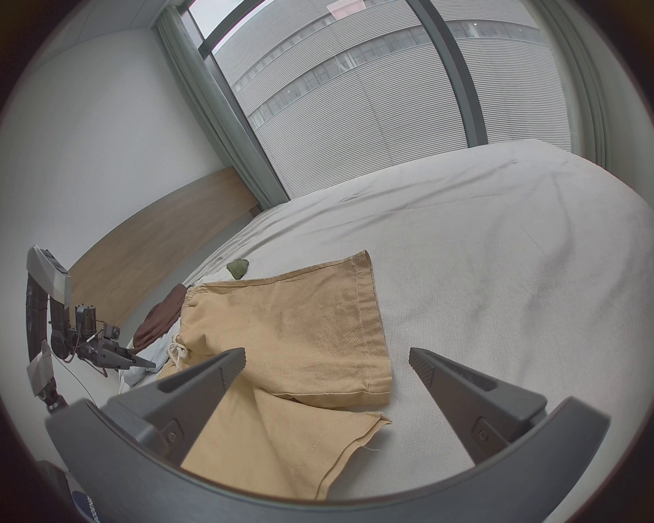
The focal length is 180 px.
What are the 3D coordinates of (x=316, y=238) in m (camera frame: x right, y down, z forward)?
(-0.027, -0.064, 0.470)

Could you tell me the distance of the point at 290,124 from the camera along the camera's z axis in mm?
1008

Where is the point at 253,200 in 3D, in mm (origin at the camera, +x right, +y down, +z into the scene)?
(-601, -509, 1356)

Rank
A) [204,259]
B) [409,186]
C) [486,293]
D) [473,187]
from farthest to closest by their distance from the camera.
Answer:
1. [204,259]
2. [409,186]
3. [473,187]
4. [486,293]

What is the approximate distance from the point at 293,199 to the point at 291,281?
104.0 centimetres

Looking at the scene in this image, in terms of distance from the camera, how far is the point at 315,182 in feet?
3.976

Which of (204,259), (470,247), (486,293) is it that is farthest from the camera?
(204,259)

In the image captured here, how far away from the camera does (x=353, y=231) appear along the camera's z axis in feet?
1.348

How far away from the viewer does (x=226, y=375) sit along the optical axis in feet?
0.221

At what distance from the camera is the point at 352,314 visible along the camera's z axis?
219 mm

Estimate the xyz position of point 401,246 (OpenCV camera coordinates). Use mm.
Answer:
(129, -28, 290)

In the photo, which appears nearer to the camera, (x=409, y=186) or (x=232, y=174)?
(x=409, y=186)

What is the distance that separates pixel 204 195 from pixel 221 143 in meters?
0.458

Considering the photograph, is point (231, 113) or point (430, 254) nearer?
point (430, 254)

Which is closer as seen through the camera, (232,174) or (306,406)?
(306,406)

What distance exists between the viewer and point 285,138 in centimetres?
107.8

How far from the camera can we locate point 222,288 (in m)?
0.420

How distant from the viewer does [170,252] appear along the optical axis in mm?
806

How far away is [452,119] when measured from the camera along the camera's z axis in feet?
2.250

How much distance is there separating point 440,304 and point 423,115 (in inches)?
44.27

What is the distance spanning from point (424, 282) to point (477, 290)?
65 millimetres

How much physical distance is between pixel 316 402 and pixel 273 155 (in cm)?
146.5

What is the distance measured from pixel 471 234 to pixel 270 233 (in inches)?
26.85
